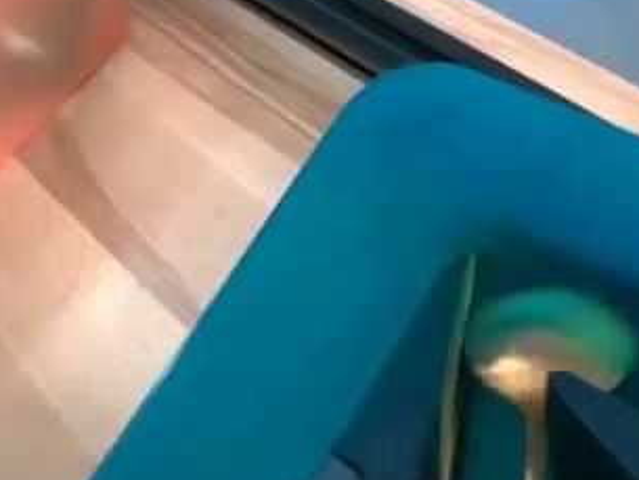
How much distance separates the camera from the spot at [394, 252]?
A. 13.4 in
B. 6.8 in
B
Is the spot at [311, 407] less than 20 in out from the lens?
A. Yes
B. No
A
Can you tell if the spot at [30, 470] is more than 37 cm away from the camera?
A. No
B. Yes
A
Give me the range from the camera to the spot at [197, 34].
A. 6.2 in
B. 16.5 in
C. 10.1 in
C
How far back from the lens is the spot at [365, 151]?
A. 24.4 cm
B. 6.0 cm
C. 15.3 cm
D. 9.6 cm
C
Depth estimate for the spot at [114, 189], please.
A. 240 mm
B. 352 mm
A
